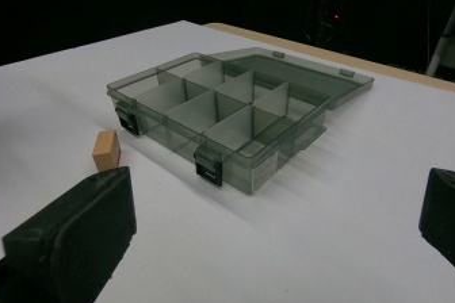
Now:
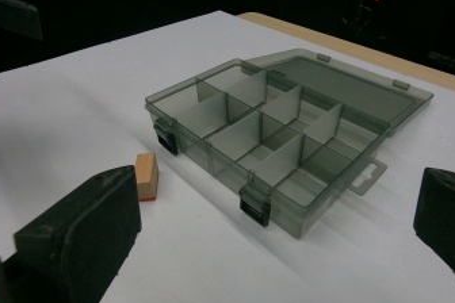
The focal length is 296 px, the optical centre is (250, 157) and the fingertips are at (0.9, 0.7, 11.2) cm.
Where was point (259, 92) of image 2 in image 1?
[217, 80]
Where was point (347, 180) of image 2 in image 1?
[291, 139]
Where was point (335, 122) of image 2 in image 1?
[284, 101]
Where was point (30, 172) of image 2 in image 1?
out of view
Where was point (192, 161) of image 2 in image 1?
[154, 141]
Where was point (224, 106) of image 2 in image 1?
[182, 90]
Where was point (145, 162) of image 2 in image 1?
[105, 138]
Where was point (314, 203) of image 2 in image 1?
[259, 154]
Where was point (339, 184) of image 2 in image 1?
[282, 142]
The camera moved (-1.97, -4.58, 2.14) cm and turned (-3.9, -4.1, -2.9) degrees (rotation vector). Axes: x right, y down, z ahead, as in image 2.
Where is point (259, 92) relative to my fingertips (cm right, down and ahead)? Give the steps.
Match in image 1: (217, 80)
Lens distortion: small
Corrected for the turn = (217, 80) rotated by (3.9, 4.1, 2.9) degrees = (242, 57)
Parallax in y = 57 - 92 = -35 px
Pixels from centre = 57 - 157 = -100 px
Depth = (focal length × move down - pixels from centre × move ahead) / parallax = (296 × (-4.58) - (-100) × 2.14) / (-35) = (-1355.68 - (-214)) / (-35) = -1141.68 / (-35) = 32.6 cm
Right of the camera = (x - centre x) × depth / focal length = (259 - 250) × 32.6 / 296 = 1.0 cm
Down from the camera = (y - centre y) × depth / focal length = (92 - 157) × 32.6 / 296 = -7.2 cm
From the fingertips = (right, down, depth) - fingertips = (1.0, -7.2, 32.6) - (0.9, 0.7, 11.2) = (0.1, -7.9, 21.4) cm
Would the fingertips close on that exact spot? no
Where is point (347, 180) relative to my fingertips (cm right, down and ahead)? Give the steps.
Match in image 1: (291, 139)
Lens distortion: small
Corrected for the turn = (291, 139) rotated by (3.9, 4.1, 2.9) degrees = (315, 121)
Parallax in y = 121 - 180 = -59 px
Pixels from centre = 121 - 157 = -36 px
Depth = (focal length × move down - pixels from centre × move ahead) / parallax = (296 × (-4.58) - (-36) × 2.14) / (-59) = (-1355.68 - (-77.04)) / (-59) = -1278.64 / (-59) = 21.7 cm
Right of the camera = (x - centre x) × depth / focal length = (347 - 250) × 21.7 / 296 = 7.1 cm
Down from the camera = (y - centre y) × depth / focal length = (180 - 157) × 21.7 / 296 = 1.7 cm
From the fingertips = (right, down, depth) - fingertips = (7.1, 1.7, 21.7) - (0.9, 0.7, 11.2) = (6.2, 1.0, 10.5) cm
Would the fingertips close on that exact spot? no
